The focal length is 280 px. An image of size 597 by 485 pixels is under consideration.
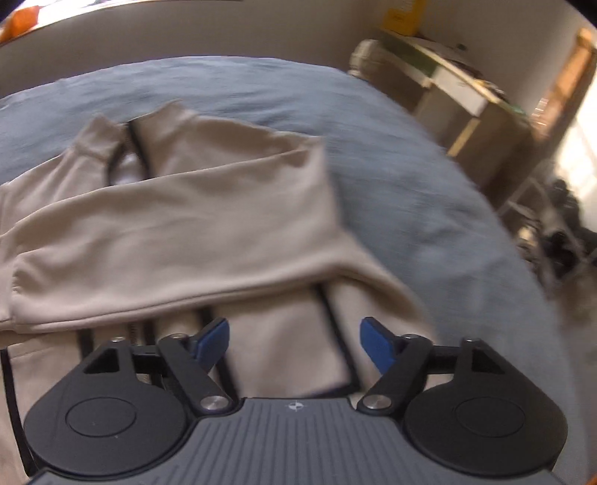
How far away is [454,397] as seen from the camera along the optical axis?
0.052 m

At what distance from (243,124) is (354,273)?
25.3cm

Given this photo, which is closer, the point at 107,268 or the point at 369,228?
the point at 107,268

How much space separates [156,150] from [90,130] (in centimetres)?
11.7

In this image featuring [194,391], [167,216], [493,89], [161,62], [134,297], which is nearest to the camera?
[194,391]

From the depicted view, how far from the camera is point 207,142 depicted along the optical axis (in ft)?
1.095

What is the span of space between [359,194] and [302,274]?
0.178 metres

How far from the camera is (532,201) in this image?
3.241ft

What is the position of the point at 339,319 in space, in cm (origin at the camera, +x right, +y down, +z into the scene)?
(3.9, 5.8, 25.5)

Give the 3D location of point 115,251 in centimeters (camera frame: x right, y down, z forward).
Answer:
(-17.8, -0.5, 23.0)

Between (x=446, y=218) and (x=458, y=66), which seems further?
(x=458, y=66)

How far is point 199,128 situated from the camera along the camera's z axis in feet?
1.089

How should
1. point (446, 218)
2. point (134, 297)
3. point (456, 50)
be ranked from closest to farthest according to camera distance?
point (134, 297) < point (446, 218) < point (456, 50)

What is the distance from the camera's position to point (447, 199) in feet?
1.485

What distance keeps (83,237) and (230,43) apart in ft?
4.226

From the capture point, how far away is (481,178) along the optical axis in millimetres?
1158

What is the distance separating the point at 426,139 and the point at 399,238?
0.409 m

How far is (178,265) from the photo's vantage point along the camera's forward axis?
24.2cm

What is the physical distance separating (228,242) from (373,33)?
1.567 m

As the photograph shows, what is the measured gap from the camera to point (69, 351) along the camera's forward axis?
0.554ft

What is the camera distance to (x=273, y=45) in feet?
3.589

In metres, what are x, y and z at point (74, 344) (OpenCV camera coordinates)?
(-0.192, 0.075, 0.174)

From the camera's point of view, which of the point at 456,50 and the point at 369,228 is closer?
the point at 369,228
